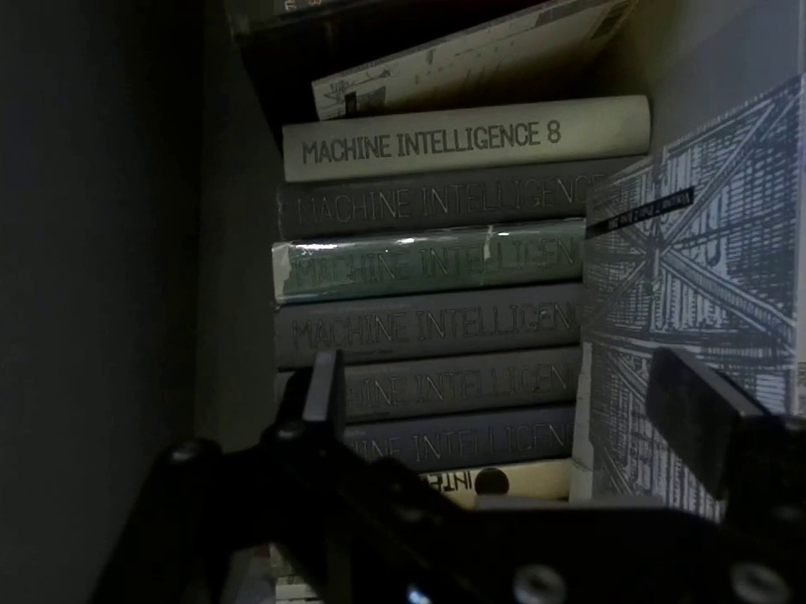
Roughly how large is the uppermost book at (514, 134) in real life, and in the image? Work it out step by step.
Real size ≈ 25.0 cm
Endpoints: (284, 153), (650, 123)
Size in the image = √((650 - 284)² + (153 - 123)²) = 367 px
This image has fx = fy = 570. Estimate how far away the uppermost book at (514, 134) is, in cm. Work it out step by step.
Depth = focal length · real size / size in the image = 570 · 25.0 / 367 = 38.8 cm
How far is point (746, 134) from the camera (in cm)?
20.9
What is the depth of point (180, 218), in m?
0.487
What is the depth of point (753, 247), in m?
0.205
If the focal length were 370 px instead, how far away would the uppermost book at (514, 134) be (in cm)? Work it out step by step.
Depth = focal length · real size / size in the image = 370 · 25.0 / 367 = 25.2 cm
